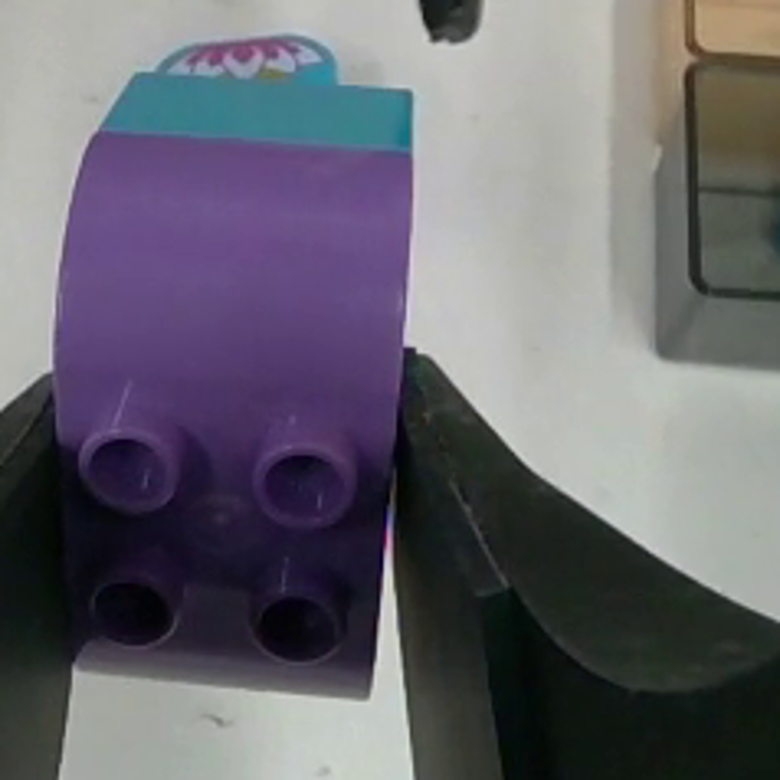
Q1. Nudging the teal brick at (x=158, y=103) so it sits further from the image's vertical centre line means moving it which way, left or right?
(A) right
(B) left
A1. B

Q2. With pixel columns counted from the left edge, is the centre column minus the teal brick at (x=158, y=103)'s column negative or positive?
(A) positive
(B) negative
A2. A

